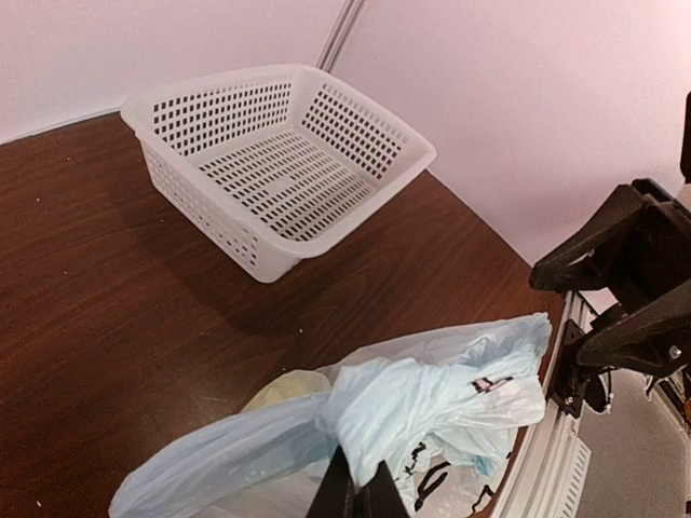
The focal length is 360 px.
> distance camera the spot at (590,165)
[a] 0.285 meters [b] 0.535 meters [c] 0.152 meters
[b] 0.535 meters
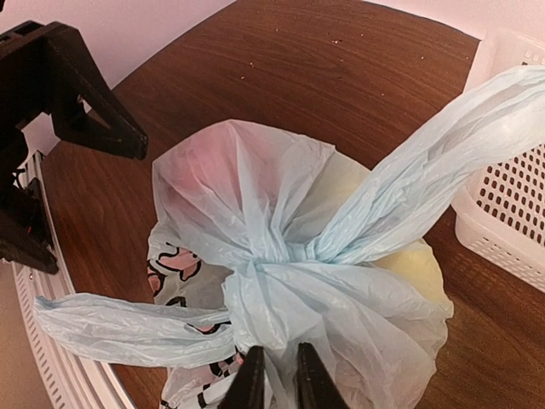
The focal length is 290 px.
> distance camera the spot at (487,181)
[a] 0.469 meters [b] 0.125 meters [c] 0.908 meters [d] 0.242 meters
[d] 0.242 meters
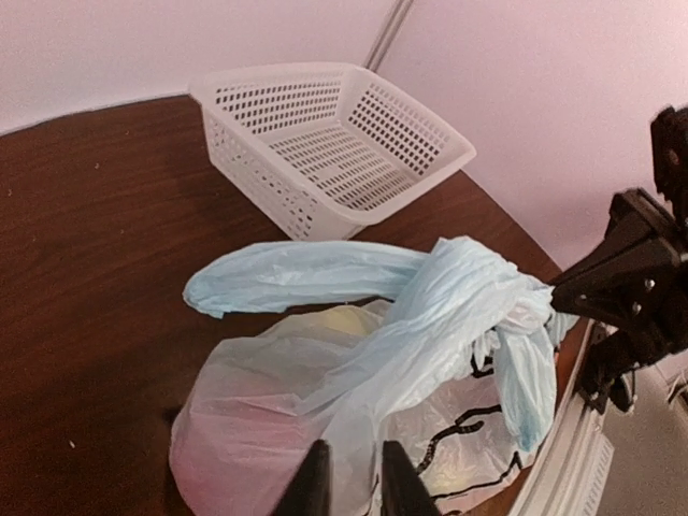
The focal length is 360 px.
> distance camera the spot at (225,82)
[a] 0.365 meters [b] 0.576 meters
[a] 0.365 meters
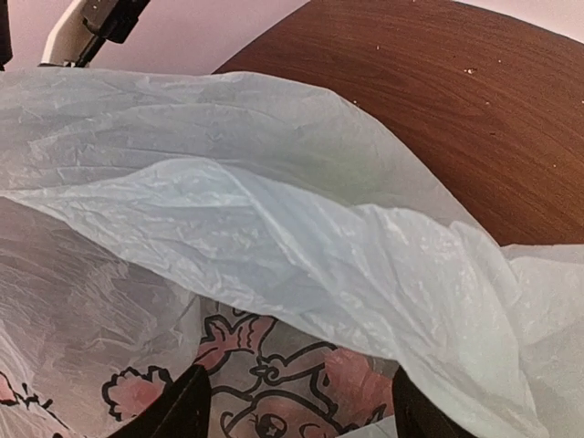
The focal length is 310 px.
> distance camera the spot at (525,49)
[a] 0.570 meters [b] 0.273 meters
[b] 0.273 meters
